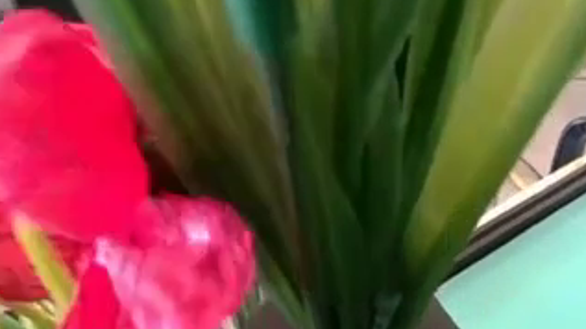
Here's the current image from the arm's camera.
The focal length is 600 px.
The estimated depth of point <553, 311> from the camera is 19.0 in.
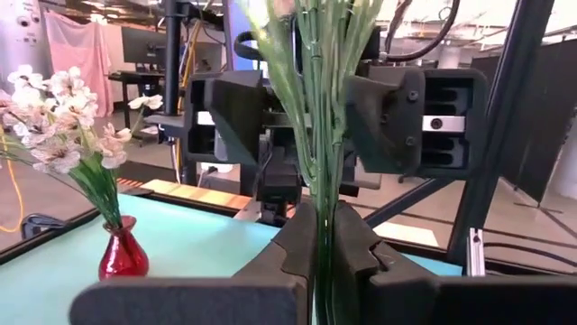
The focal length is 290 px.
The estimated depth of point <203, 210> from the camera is 27.0 in.
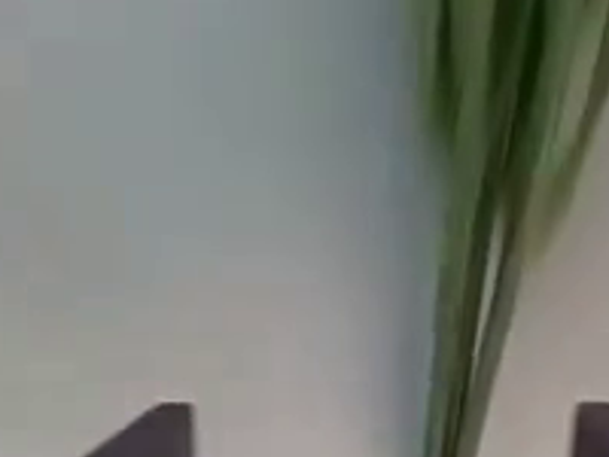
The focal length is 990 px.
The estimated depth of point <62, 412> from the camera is 5.3 in.
